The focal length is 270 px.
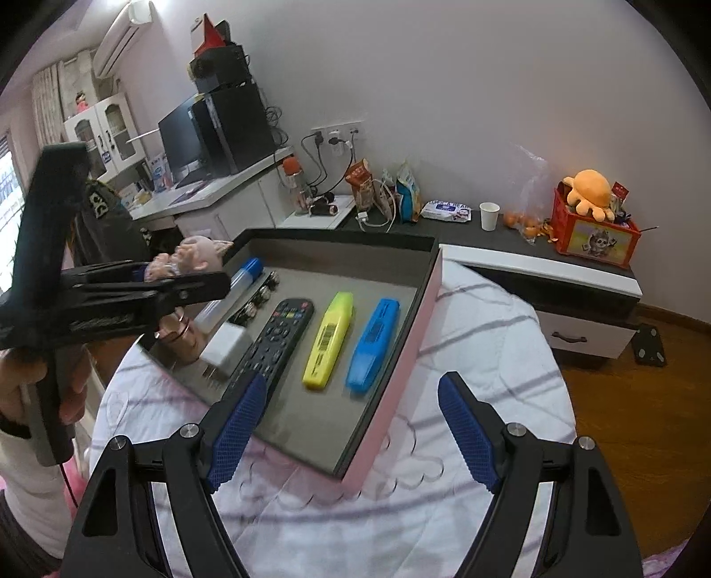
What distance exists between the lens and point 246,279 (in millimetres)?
351

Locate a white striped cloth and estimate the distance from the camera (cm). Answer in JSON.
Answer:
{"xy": [480, 356], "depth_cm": 21.7}

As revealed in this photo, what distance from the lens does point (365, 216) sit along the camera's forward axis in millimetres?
1076

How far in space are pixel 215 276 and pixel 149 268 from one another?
0.073m

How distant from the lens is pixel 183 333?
0.860 ft

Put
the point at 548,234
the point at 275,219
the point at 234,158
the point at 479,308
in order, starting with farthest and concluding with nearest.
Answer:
the point at 275,219 → the point at 234,158 → the point at 548,234 → the point at 479,308

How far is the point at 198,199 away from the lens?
81.7cm

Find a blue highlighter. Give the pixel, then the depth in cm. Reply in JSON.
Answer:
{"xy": [373, 345], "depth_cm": 23.2}

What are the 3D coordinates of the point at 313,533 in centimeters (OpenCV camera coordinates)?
(-2.7, 16.2, 14.2)

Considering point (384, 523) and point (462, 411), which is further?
point (384, 523)

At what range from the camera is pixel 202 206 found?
0.819m

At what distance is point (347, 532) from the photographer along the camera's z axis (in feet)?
0.460

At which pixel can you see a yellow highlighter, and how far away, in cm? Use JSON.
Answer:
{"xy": [329, 340], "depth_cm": 24.6}

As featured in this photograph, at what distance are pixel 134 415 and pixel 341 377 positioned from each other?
267mm

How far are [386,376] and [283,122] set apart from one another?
1285 mm

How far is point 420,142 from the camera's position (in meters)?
0.887

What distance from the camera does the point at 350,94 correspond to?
839 millimetres

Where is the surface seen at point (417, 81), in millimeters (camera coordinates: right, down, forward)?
(233, -792, 710)

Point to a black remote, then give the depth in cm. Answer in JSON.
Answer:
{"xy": [273, 343], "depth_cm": 25.9}

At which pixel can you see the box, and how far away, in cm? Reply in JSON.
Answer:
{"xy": [387, 369], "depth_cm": 17.2}

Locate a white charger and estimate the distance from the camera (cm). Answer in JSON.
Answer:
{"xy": [225, 349], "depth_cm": 25.5}

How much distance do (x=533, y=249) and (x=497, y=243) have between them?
130 mm

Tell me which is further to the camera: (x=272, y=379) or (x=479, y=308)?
(x=479, y=308)
